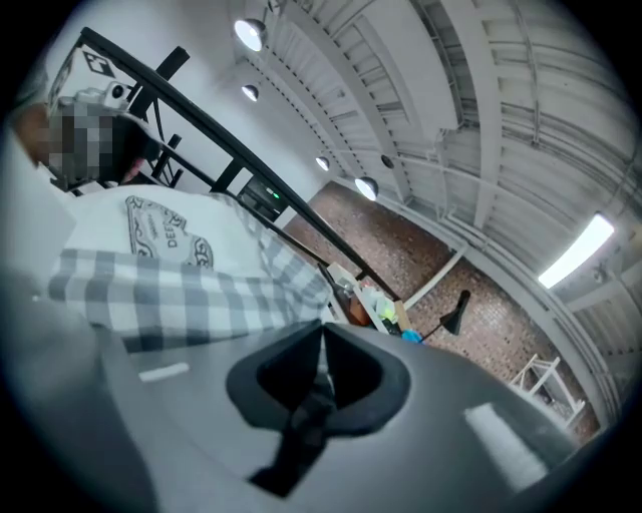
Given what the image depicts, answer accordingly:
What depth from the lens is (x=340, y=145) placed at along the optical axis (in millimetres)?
3939

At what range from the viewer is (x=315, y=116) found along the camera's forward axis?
3246 millimetres

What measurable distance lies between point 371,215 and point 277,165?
12.569 ft

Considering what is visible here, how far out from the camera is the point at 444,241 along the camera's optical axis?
2.481 m

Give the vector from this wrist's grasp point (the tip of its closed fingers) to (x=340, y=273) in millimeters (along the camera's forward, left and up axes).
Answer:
(885, -124, -110)

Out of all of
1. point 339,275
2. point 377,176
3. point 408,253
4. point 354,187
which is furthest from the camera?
point 354,187

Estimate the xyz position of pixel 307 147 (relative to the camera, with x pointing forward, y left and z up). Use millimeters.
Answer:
(5070, 579, 3786)

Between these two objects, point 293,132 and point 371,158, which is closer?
point 371,158

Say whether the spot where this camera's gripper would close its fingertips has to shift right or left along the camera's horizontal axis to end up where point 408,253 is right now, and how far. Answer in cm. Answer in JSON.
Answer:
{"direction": "right", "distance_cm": 179.1}

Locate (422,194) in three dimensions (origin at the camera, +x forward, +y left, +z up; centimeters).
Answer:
(298.4, -227.4, 122.2)

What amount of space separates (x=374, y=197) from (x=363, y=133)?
178.9 centimetres

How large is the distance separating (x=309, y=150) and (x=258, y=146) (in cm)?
188.1

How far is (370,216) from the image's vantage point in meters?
4.057

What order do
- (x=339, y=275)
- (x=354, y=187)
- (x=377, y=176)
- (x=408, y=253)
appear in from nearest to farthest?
(x=339, y=275) → (x=408, y=253) → (x=377, y=176) → (x=354, y=187)

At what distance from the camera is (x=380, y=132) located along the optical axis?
2257mm

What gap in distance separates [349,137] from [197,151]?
15.064 feet

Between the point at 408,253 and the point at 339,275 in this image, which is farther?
the point at 408,253

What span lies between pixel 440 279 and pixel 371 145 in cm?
329.1

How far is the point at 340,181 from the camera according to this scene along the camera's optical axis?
5.782 meters

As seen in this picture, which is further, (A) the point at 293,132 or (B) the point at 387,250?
(A) the point at 293,132

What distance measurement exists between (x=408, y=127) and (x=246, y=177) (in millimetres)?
5094

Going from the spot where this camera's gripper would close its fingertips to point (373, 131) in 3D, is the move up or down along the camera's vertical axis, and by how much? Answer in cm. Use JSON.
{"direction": "up", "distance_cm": 212.1}

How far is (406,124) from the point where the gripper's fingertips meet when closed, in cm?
301.7

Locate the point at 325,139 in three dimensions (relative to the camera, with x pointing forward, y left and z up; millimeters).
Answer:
(4813, -95, 3949)

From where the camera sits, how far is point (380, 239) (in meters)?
3.501

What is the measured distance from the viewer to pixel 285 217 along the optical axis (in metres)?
6.817

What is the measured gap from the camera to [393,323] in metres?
0.722
